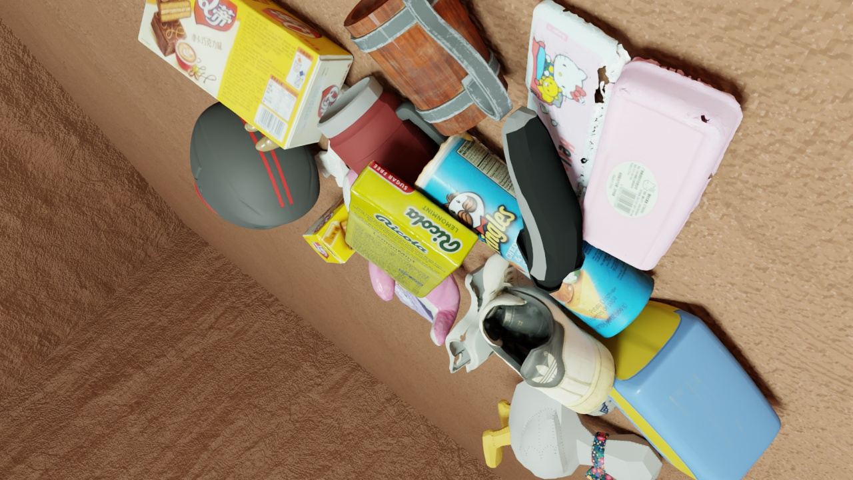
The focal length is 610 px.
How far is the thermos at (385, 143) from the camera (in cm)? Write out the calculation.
Opposite edges: (339, 96), (411, 185)
Real size parallel to the image plane ≈ 12.1 cm
Size in pixels = √((411 - 339)² + (185 - 96)²) = 114 px
Distance = focal length · real size / size in pixels = 610 · 12.1 / 114 = 64.7 cm
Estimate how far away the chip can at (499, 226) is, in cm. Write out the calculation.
Opposite edges: (435, 156), (638, 316)
Real size parallel to the image plane ≈ 24.1 cm
Size in pixels = √((638 - 435)² + (316 - 156)²) = 258 px
Distance = focal length · real size / size in pixels = 610 · 24.1 / 258 = 57.0 cm
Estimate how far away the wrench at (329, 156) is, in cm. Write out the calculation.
Opposite edges: (342, 87), (341, 187)
Real size parallel to the image plane ≈ 13.4 cm
Size in pixels = √((342 - 341)² + (187 - 87)²) = 100 px
Distance = focal length · real size / size in pixels = 610 · 13.4 / 100 = 81.7 cm
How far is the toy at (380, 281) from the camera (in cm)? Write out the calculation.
Opposite edges: (343, 187), (458, 311)
Real size parallel to the image plane ≈ 21.6 cm
Size in pixels = √((458 - 343)² + (311 - 187)²) = 169 px
Distance = focal length · real size / size in pixels = 610 · 21.6 / 169 = 78.0 cm
